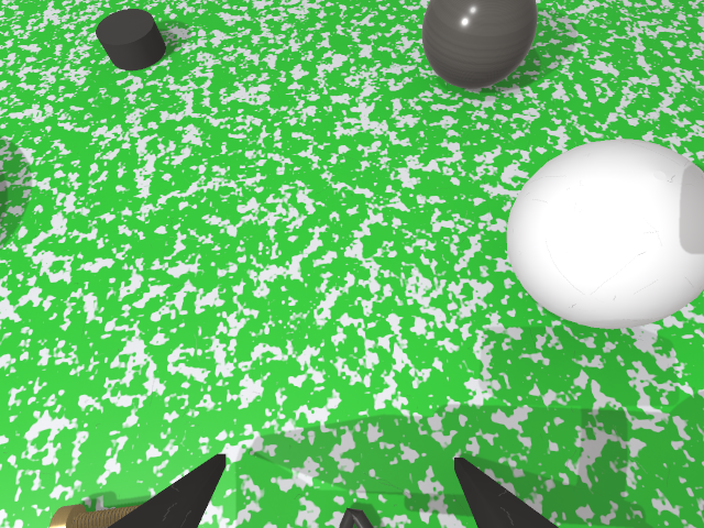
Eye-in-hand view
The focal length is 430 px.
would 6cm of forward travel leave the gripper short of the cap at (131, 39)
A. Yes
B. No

A.

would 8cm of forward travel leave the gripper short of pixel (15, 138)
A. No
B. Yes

B.

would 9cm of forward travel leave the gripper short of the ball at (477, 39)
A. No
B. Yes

A.

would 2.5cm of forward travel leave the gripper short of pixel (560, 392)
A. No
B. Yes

A.

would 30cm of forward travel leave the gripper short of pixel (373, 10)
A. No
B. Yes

A.

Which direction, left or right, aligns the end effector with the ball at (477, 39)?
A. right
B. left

A.

